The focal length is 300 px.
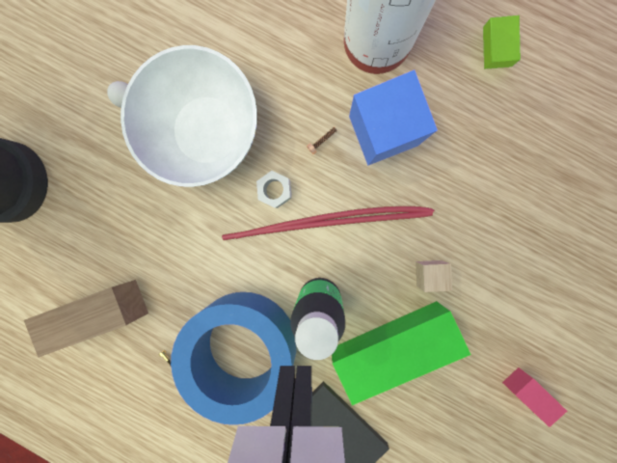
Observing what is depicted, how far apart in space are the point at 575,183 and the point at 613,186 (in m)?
0.036

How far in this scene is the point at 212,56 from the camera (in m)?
0.274

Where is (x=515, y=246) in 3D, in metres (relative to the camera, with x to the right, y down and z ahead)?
(0.209, 0.015, 0.306)

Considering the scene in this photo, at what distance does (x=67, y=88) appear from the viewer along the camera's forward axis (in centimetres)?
32.7

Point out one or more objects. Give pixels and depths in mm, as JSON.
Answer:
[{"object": "bottle", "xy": [318, 318], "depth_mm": 211}, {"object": "block", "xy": [398, 352], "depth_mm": 282}, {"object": "tile", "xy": [352, 423], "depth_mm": 313}, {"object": "bolt", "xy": [321, 141], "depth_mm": 305}, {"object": "nut", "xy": [266, 182], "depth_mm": 305}]

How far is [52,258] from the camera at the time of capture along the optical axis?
1.102ft

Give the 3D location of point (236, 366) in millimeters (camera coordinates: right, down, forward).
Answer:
(-78, 146, 328)

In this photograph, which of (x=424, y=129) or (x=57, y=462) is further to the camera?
(x=57, y=462)

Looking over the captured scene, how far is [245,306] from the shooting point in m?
0.277

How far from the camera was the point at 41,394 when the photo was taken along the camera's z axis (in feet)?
1.125

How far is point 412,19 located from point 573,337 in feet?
1.102

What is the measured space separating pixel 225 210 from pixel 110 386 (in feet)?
0.774

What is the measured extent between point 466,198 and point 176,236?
0.305 metres

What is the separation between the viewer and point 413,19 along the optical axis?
8.95 inches

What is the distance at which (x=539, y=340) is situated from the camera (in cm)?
30.8

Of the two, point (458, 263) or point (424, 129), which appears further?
point (458, 263)

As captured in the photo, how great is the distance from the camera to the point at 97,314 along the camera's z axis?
29.5 cm

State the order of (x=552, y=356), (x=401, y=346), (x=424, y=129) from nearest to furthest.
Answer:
1. (x=424, y=129)
2. (x=401, y=346)
3. (x=552, y=356)
